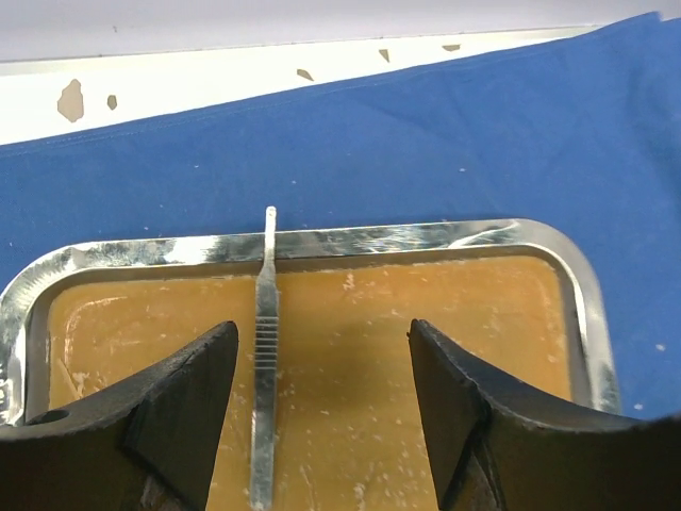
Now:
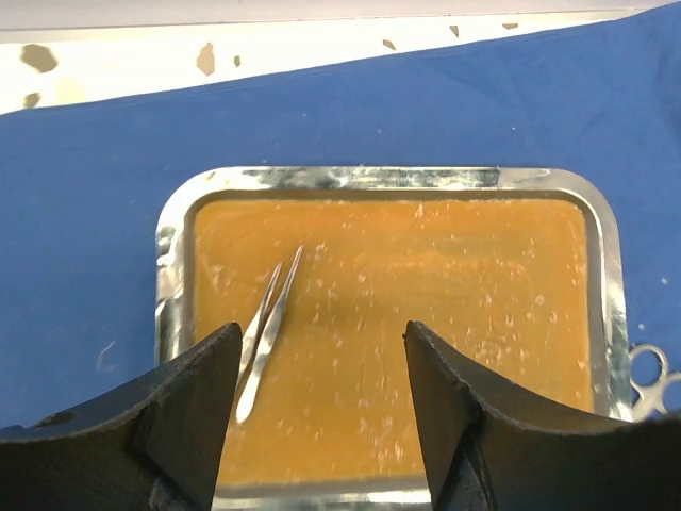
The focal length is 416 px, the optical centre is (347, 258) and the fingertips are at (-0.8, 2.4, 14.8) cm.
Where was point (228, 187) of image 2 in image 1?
[94, 267]
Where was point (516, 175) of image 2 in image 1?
[468, 229]
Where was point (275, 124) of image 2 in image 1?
[159, 179]
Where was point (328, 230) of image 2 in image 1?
[230, 314]
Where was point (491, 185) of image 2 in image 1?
[437, 245]
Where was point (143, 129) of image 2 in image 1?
out of view
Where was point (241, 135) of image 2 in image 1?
[114, 196]
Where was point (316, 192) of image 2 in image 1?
[212, 266]
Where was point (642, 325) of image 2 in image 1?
[639, 405]
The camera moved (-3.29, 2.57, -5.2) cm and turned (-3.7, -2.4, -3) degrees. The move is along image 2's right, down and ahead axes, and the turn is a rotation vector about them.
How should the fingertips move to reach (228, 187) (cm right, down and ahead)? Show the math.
Match in image 1: (94, 267)
Lens distortion: small
Without the rotation = (94, 267) rotated by (3.7, 2.4, 3) degrees = (117, 228)
Shift in x = 117 − 228 = -111 px
Pixels from centre = 117 − 347 = -230 px
Depth = (focal length × move right − pixels from centre × move ahead) ÷ shift = (416 × (-3.29) − (-230) × (-5.2)) ÷ (-111) = (-1368.64 − 1196) ÷ (-111) = -2564.64 ÷ (-111) = 23.1 cm
Right of the camera = (x − centre x) × depth ÷ focal length = (228 − 347) × 23.1 ÷ 416 = -6.6 cm
Down from the camera = (y − centre y) × depth ÷ focal length = (187 − 258) × 23.1 ÷ 416 = -3.9 cm
From the fingertips = (right, down, depth) − fingertips = (-6.6, -3.9, 23.1) − (-0.8, 2.4, 14.8) = (-5.8, -6.3, 8.3) cm
If I closed now, would that point be between the fingertips? no
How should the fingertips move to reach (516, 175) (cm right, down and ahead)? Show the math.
Match in image 1: (468, 229)
Lens distortion: small
Without the rotation = (468, 229) rotated by (3.7, 2.4, 3) degrees = (490, 208)
Shift in y = 208 − 175 = 33 px
Pixels from centre = 208 − 258 = -50 px
Depth = (focal length × move down − pixels from centre × move ahead) ÷ shift = (416 × 2.57 − (-50) × (-5.2)) ÷ 33 = (1069.12 − 260) ÷ 33 = 809.12 ÷ 33 = 24.5 cm
Right of the camera = (x − centre x) × depth ÷ focal length = (516 − 347) × 24.5 ÷ 416 = 10.0 cm
Down from the camera = (y − centre y) × depth ÷ focal length = (175 − 258) × 24.5 ÷ 416 = -4.9 cm
From the fingertips = (right, down, depth) − fingertips = (10.0, -4.9, 24.5) − (-0.8, 2.4, 14.8) = (10.8, -7.3, 9.7) cm
If I closed now, would that point be between the fingertips? no
